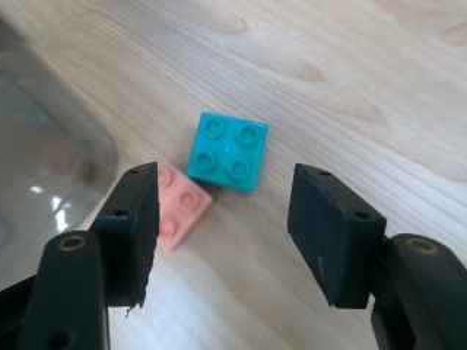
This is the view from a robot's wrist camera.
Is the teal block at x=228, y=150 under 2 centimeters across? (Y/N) N
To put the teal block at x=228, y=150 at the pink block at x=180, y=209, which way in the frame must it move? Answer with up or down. down
